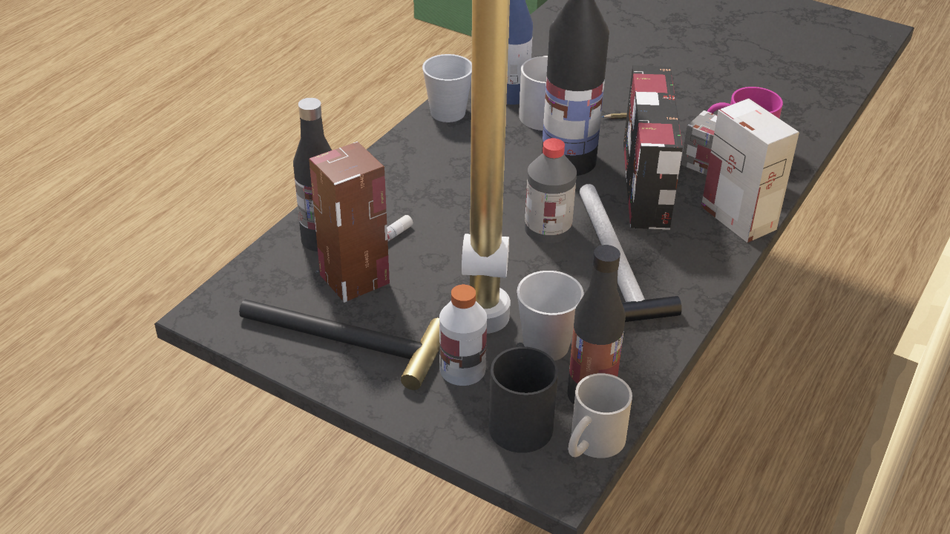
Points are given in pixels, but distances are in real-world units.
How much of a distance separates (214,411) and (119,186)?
83.9cm

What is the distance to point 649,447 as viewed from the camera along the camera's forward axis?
7.511ft

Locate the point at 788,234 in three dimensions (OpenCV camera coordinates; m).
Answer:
(0.756, -0.078, 2.809)

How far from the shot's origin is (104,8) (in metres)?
3.623

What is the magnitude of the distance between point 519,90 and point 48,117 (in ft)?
5.611

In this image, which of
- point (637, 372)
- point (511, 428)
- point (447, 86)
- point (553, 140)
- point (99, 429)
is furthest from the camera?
point (99, 429)

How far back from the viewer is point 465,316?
55.74 inches

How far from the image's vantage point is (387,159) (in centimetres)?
185.5

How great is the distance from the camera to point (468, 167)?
72.44 inches

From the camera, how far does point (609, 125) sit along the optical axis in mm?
1938

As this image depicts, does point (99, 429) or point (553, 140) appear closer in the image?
point (553, 140)

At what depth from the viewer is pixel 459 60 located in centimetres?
193.3

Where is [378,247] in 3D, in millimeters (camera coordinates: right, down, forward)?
(-131, -27, 1572)

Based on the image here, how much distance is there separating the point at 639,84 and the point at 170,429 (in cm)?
117.7

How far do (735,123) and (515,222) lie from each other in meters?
0.349

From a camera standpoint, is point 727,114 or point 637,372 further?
point 727,114

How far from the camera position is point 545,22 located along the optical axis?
220.4cm
